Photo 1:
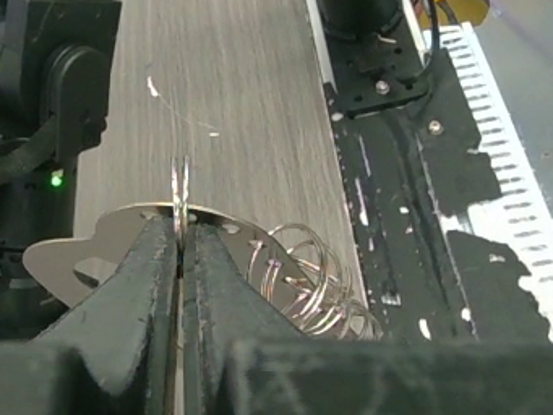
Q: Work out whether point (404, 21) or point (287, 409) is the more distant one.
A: Point (404, 21).
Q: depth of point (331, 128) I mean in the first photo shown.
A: 22.3 in.
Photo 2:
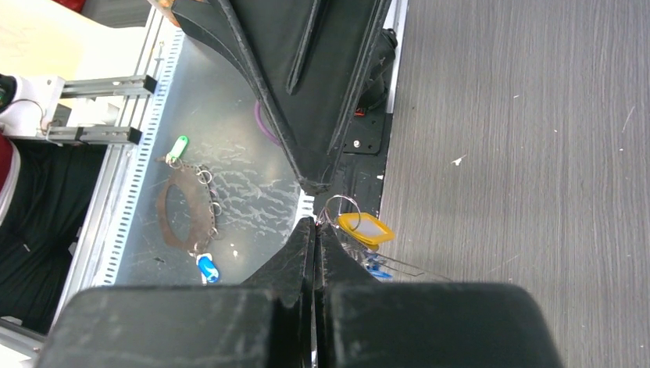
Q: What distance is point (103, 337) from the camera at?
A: 1.2 in.
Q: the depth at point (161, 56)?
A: 28.4 in.
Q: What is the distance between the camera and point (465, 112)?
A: 19.2 in.
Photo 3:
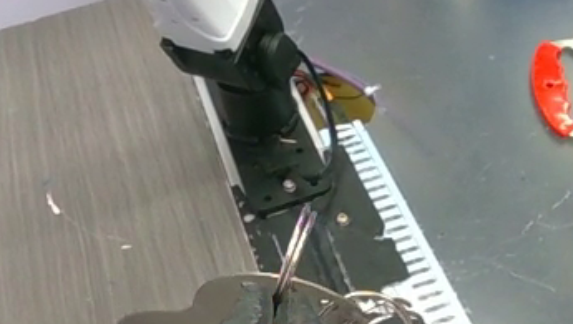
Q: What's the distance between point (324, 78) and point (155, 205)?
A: 7.9 in.
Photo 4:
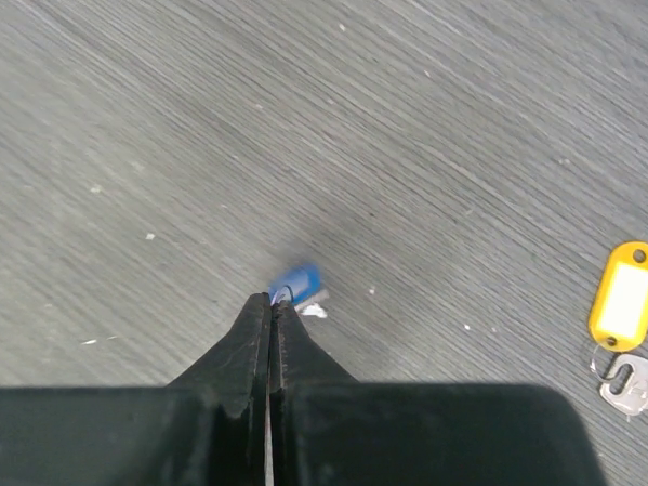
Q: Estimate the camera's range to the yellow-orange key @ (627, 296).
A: 8.4 in.
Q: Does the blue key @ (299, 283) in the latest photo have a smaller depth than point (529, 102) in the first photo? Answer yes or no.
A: Yes.
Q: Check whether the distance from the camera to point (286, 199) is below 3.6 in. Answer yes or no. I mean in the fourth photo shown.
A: No.
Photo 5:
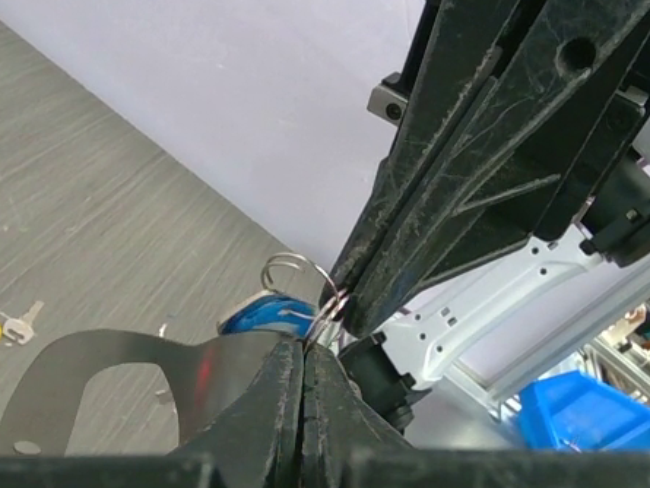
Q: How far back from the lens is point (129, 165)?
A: 30.9 in.
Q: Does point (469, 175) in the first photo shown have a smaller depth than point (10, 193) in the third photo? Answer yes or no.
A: Yes.
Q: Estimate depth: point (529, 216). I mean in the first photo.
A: 19.5 in.
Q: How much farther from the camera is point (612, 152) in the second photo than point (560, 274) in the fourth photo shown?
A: 7.9 in.
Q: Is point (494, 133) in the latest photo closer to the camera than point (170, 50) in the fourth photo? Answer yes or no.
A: Yes.
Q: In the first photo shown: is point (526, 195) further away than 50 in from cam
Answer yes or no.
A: No.
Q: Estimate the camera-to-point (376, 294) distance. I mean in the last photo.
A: 5.7 in.
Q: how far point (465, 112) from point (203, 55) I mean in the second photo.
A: 20.3 in.
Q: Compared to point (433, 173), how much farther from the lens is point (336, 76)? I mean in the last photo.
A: 25.3 in.
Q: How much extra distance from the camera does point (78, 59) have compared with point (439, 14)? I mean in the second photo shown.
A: 33.1 in.
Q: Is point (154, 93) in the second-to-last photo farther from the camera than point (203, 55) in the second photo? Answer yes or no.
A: No.
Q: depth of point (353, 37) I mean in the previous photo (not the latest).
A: 8.7 in.
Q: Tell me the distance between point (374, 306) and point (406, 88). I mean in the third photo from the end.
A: 9.1 in.
